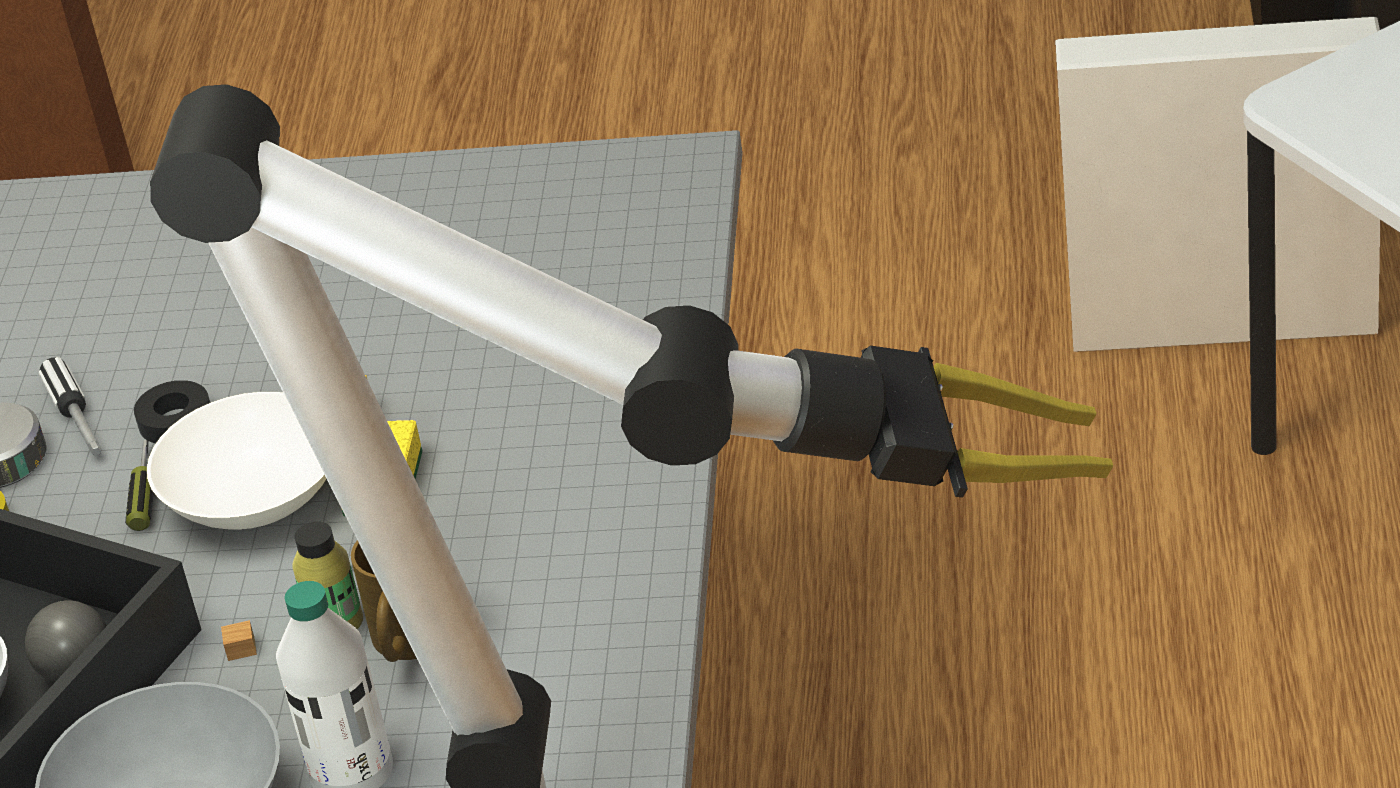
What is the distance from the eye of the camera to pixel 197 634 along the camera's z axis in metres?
2.558

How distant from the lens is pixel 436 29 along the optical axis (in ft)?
14.507

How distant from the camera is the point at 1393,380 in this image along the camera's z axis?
11.723 feet

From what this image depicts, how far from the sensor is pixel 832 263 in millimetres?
3877

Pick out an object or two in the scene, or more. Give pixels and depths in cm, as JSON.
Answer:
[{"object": "ball", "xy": [60, 636], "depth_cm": 248.2}]

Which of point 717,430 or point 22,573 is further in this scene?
point 22,573

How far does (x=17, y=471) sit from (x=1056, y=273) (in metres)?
1.500

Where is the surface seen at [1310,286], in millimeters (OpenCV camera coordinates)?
(700, -123, 3599)

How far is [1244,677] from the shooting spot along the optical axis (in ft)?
10.602

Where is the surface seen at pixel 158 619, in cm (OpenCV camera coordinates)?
(-43.2, 18.0, 250.5)

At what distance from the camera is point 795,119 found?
413.5 centimetres

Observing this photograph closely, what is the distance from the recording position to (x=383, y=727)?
238.6cm

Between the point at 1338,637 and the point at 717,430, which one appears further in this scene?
the point at 1338,637

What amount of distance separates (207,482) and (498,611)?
325 millimetres

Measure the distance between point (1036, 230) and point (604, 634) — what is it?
1517mm

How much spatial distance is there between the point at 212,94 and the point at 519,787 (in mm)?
567

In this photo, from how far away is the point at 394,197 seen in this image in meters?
3.019

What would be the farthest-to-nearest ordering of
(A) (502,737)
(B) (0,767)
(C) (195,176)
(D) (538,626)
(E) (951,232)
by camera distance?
(E) (951,232) → (D) (538,626) → (B) (0,767) → (A) (502,737) → (C) (195,176)
